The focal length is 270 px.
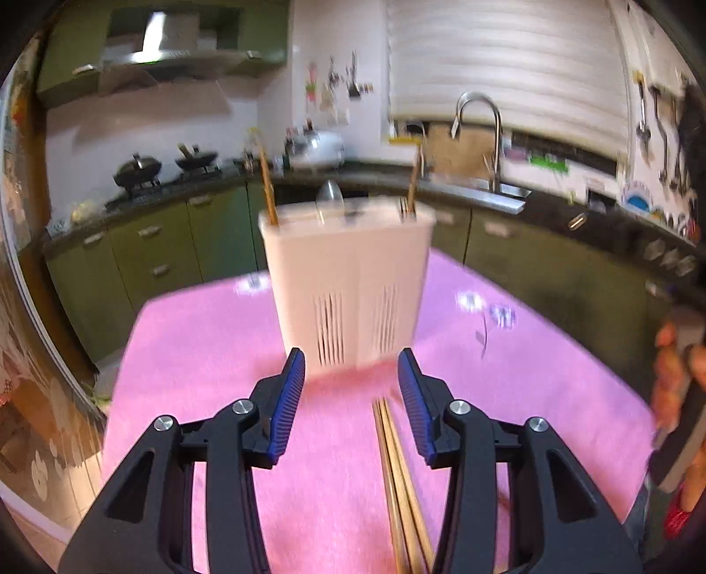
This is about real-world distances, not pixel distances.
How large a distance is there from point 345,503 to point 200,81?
90.72 inches

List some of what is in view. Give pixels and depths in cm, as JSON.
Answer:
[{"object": "spoon", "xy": [329, 199], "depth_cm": 25.1}, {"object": "pink mat", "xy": [212, 353], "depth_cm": 29.3}]

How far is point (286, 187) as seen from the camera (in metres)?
1.270

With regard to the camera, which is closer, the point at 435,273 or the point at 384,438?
the point at 384,438

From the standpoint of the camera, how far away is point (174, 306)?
1.239 feet

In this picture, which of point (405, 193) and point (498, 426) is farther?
point (405, 193)

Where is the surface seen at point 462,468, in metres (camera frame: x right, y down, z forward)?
(0.027, 0.042, 0.050)

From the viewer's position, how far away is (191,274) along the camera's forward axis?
137.7 cm

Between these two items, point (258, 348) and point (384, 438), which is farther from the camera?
point (258, 348)

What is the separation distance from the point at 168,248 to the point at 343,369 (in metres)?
1.370

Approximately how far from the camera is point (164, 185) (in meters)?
1.286

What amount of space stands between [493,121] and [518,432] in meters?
1.473

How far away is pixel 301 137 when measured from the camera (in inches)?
51.66

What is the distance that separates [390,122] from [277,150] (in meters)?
0.884

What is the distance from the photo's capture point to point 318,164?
131.9 cm

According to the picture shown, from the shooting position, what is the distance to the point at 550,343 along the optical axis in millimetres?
297

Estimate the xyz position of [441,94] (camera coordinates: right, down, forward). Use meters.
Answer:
(0.492, -1.061, 1.136)

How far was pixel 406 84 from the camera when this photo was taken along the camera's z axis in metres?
1.220
